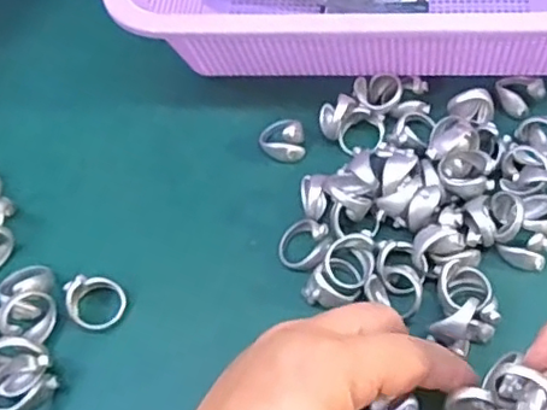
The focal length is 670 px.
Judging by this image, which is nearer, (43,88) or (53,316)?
(53,316)

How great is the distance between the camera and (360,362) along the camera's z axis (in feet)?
0.760

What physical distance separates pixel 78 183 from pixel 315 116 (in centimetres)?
13.0

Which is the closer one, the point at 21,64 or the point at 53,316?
the point at 53,316

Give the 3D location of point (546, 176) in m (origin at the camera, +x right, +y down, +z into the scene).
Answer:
(0.133, -0.014, 0.312)

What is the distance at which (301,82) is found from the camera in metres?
0.388

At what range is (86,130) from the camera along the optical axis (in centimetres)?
40.1

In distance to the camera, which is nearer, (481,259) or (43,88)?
(481,259)

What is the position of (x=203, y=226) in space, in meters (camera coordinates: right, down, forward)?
(-0.035, 0.010, 0.357)

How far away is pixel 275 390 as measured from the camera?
0.231 metres

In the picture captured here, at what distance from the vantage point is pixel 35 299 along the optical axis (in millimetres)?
342

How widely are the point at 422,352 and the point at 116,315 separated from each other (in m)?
0.158

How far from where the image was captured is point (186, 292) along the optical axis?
13.40 inches

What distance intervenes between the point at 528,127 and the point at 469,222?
2.76 inches

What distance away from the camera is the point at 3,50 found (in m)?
0.442

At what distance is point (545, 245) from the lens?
0.984 feet

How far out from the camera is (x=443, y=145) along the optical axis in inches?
12.59

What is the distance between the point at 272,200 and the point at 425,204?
0.276 ft

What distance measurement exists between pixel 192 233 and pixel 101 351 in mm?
69

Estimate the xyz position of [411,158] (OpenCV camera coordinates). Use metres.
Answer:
(0.067, -0.023, 0.322)

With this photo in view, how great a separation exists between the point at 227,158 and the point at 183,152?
0.025m
